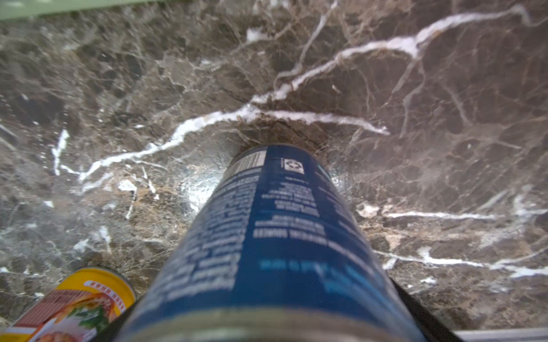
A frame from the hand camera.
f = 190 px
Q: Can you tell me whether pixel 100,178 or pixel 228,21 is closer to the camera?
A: pixel 228,21
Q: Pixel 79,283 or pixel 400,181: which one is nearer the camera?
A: pixel 400,181
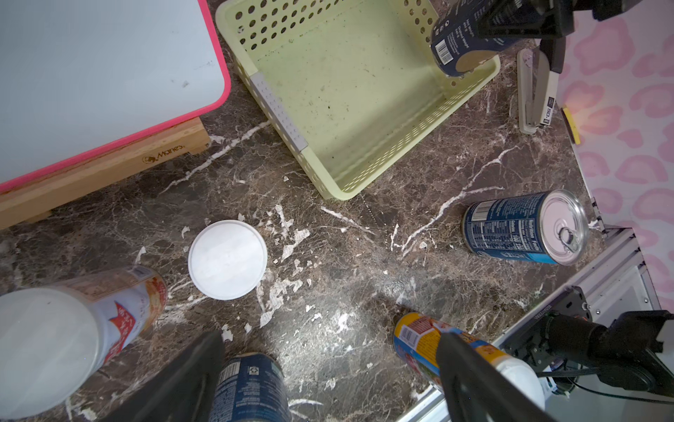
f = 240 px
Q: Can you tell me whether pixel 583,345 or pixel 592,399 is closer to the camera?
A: pixel 583,345
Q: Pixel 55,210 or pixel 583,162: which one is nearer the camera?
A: pixel 55,210
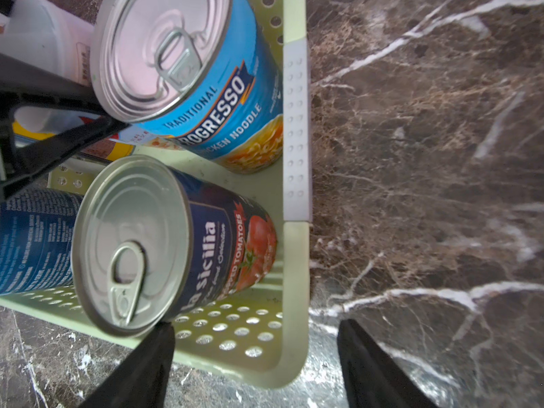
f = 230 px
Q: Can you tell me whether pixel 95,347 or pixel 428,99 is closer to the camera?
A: pixel 428,99
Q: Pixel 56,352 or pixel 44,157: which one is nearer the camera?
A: pixel 44,157
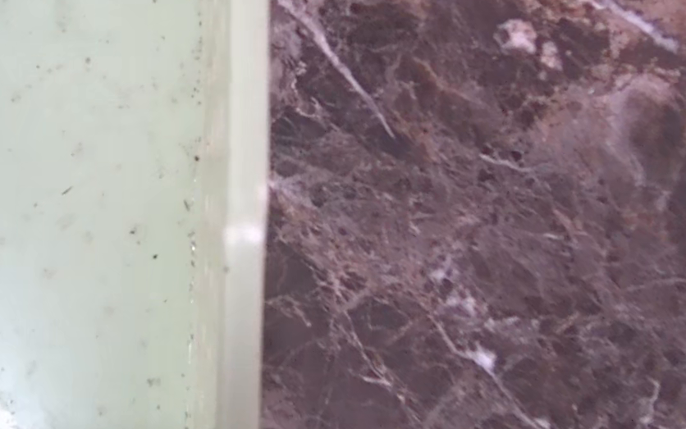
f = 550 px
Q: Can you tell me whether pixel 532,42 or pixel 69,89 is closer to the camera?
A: pixel 69,89
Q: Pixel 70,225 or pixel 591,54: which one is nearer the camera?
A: pixel 70,225
